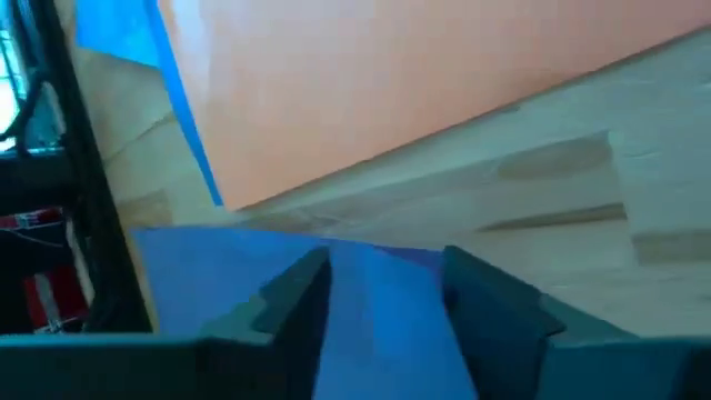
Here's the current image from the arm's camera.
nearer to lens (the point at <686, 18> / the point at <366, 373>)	the point at <686, 18>
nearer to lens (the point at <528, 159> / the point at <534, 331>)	the point at <534, 331>
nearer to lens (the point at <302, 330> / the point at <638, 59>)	the point at <302, 330>
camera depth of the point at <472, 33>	124 millimetres
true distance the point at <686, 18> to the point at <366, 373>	187 millimetres
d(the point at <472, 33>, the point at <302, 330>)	111 millimetres
